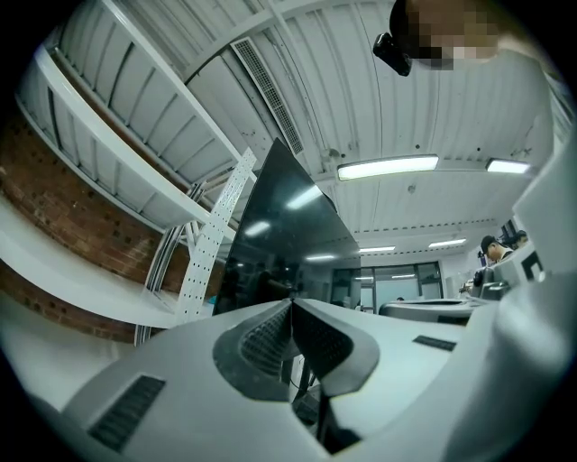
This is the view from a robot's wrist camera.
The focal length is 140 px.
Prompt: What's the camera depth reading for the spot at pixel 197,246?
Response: 47.6cm

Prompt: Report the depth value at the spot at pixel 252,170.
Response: 163.3cm

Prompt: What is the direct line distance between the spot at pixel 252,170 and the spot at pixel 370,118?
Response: 153.2cm

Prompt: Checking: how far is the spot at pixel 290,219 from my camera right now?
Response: 42.6cm

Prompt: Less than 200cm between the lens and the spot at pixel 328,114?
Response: yes

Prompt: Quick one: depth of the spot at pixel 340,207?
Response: 256.2cm

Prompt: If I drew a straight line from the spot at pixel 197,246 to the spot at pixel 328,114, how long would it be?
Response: 171.7cm

